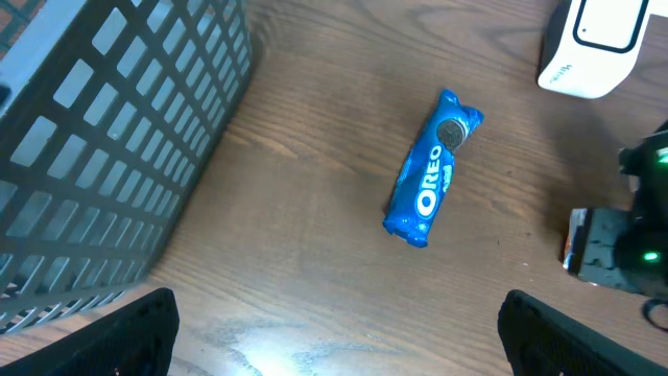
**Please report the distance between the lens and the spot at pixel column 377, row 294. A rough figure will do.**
15 inches

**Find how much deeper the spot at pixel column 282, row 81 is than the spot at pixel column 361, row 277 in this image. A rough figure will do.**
3 inches

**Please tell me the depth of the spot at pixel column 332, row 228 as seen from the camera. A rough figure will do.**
16 inches

